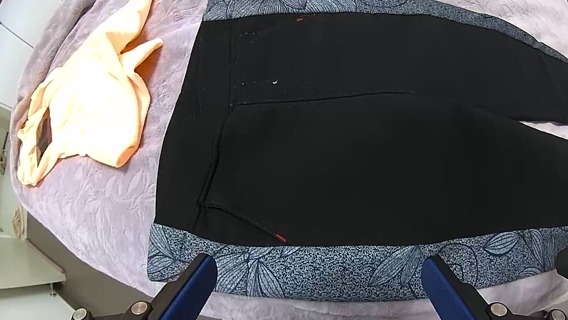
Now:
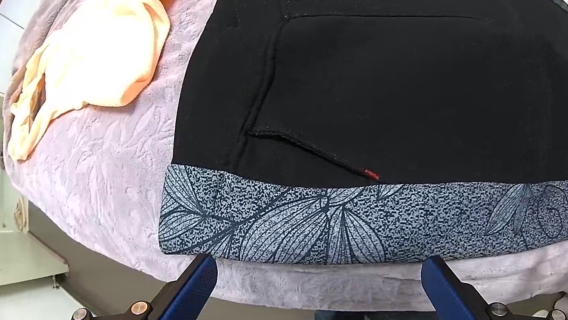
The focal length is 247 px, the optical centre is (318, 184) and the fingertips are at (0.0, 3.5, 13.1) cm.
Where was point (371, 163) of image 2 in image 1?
[283, 229]
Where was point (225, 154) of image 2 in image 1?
[187, 218]
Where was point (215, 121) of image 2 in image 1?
[181, 194]
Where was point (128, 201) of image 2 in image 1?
[126, 240]
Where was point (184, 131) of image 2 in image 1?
[162, 200]
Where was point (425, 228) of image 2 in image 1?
[313, 278]
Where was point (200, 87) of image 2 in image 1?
[172, 167]
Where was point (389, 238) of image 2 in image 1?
[285, 283]
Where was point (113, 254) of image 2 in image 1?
[114, 275]
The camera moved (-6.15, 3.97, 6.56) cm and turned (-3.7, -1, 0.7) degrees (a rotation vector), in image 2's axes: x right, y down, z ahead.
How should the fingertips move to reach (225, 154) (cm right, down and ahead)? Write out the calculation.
Same point in image 1: (187, 218)
Lens distortion: too large to triangulate
Estimated depth: about 14.6 cm
Right of the camera: about -5.8 cm
Down from the camera: about -1.9 cm
From the fingertips = (right, down, depth) - fingertips = (-5.8, -1.9, 14.6) - (0.0, 3.5, 13.1) = (-5.8, -5.4, 1.5) cm
If I closed now, would that point be between the fingertips? no
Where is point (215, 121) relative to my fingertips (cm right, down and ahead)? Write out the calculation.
Same point in image 1: (181, 194)
Lens distortion: too large to triangulate
Estimated depth: about 15.1 cm
Right of the camera: about -6.8 cm
Down from the camera: about -4.2 cm
From the fingertips = (right, down, depth) - fingertips = (-6.8, -4.2, 15.1) - (0.0, 3.5, 13.1) = (-6.8, -7.7, 2.0) cm
If I closed now, would that point be between the fingertips? no
